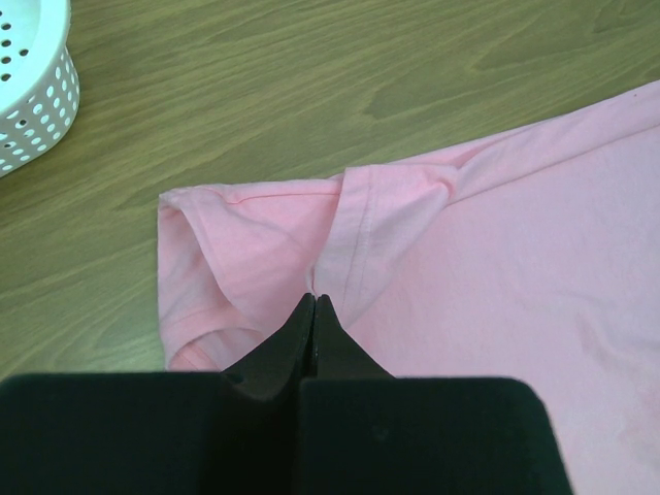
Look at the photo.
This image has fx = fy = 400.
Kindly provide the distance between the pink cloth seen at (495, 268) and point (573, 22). 0.250 metres
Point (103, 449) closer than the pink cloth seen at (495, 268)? Yes
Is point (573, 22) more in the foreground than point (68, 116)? No
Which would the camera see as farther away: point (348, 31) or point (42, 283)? Point (348, 31)
